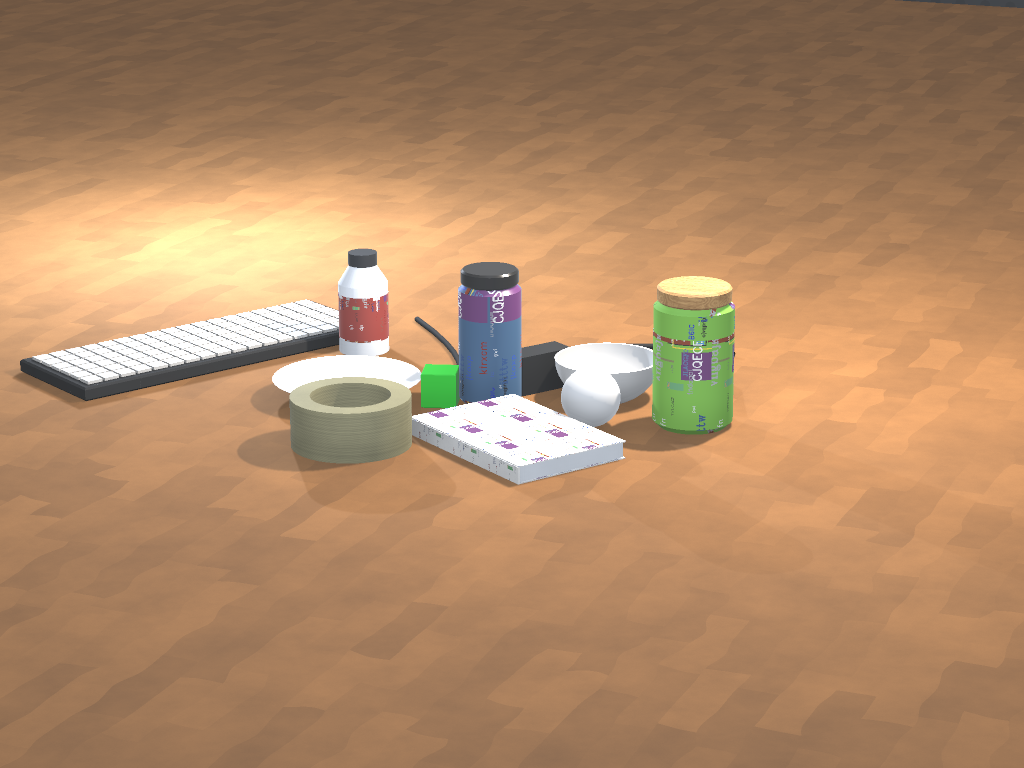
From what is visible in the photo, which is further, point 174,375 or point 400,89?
point 400,89

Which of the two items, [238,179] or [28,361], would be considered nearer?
[28,361]

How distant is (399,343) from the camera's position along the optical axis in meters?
2.776

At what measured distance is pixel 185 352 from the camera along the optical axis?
268.8 cm

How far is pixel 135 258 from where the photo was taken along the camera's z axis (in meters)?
3.119

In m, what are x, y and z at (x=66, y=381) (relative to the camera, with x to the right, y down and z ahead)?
(-0.443, -0.002, 2.610)

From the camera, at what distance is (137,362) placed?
2.655 m

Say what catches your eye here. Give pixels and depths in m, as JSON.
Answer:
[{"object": "cube", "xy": [440, 386], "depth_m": 2.556}, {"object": "jar", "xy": [489, 331], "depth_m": 2.529}]

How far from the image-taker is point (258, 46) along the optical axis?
4.482 m

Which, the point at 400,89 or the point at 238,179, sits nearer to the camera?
the point at 238,179

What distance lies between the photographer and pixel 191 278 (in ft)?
9.945

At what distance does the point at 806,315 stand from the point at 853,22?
6.330 feet

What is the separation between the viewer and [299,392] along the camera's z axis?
2.454 m

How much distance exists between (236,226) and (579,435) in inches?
37.93

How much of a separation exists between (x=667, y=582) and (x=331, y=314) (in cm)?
80.3

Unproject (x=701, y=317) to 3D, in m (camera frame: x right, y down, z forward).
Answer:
(0.176, -0.062, 2.443)

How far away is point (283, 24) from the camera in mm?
4695

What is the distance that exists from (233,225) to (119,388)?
2.286ft
